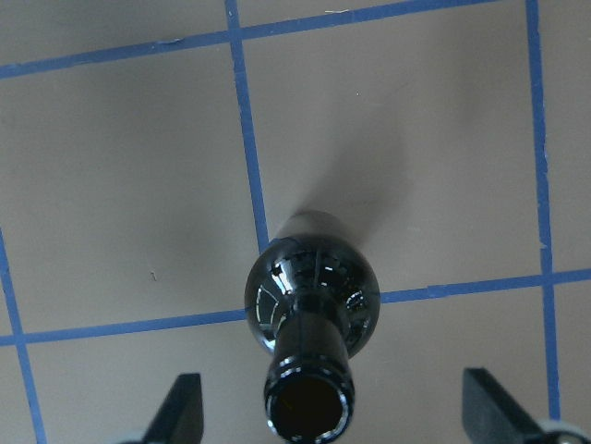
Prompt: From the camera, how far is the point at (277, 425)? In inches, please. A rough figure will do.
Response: Approximately 5in.

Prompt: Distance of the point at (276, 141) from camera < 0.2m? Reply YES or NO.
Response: NO

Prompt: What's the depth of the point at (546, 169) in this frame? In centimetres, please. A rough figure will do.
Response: Approximately 35cm.

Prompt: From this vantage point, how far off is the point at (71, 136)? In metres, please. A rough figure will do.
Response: About 0.37m.

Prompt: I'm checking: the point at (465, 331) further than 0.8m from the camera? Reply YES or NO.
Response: NO

